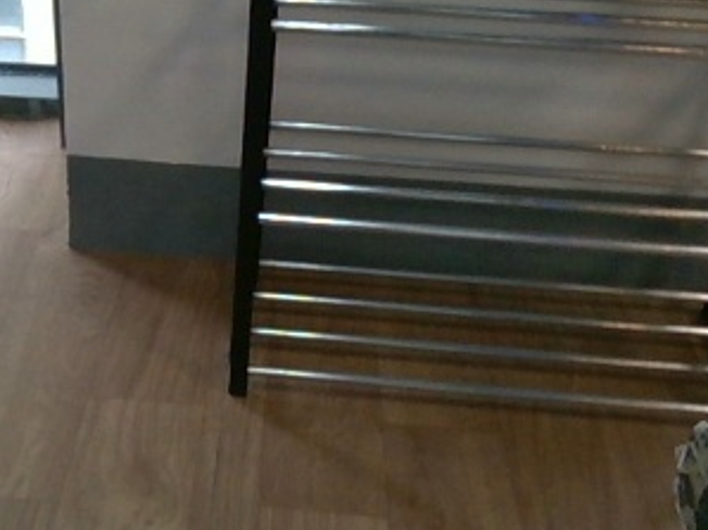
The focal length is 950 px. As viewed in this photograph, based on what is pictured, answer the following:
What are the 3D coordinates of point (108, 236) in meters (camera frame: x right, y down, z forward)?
(-0.277, -0.032, 1.042)

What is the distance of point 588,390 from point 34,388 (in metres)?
0.509

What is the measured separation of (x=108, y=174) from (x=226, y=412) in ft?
1.046

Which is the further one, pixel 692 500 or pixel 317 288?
pixel 317 288

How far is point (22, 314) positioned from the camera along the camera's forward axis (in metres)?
0.929

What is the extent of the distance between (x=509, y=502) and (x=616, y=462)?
0.112 m

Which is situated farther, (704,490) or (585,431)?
(585,431)

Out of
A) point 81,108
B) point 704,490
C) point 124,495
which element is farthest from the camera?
point 81,108

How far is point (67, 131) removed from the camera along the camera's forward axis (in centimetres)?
97.8

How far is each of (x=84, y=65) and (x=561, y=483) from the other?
597 millimetres

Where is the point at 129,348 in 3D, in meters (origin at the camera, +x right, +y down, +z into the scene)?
(-0.218, 0.081, 0.902)

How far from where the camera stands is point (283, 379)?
2.911 ft

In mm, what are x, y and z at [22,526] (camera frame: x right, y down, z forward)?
(-255, 202, 704)

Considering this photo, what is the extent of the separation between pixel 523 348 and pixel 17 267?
1.766 ft

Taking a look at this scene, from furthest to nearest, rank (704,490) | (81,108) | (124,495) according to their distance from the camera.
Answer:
(81,108) > (124,495) > (704,490)

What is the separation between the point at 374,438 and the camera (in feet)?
2.742

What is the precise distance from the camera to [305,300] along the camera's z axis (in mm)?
976

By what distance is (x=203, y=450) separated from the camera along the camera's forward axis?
31.30 inches

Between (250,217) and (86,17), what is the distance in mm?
291

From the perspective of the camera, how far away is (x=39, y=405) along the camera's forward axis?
81.7 centimetres

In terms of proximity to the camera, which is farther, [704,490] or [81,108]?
[81,108]

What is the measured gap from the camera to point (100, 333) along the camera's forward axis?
0.916 metres

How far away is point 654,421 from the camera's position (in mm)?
889
